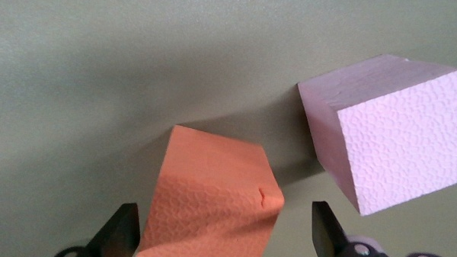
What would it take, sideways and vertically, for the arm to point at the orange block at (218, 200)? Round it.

0 cm to the left / 2 cm up

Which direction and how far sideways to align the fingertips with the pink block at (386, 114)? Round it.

7 cm to the right

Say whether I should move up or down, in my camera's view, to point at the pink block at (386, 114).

up

